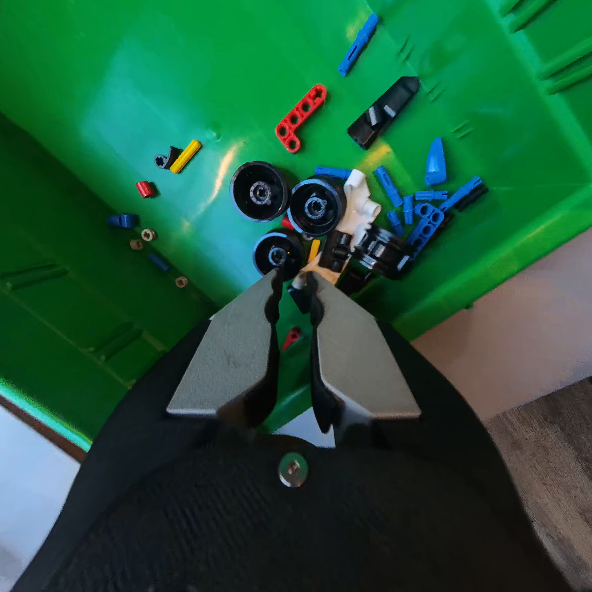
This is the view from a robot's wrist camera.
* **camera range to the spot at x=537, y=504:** 1130 millimetres
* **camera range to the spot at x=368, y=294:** 157 millimetres
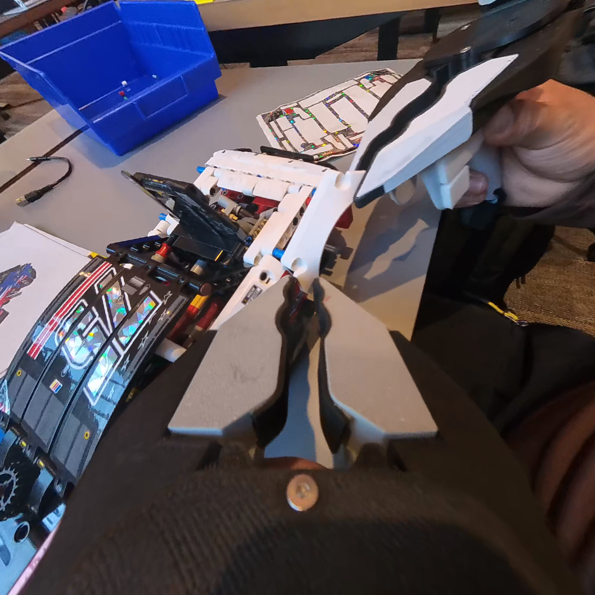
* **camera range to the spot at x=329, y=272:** 211 millimetres
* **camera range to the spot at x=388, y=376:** 76 millimetres
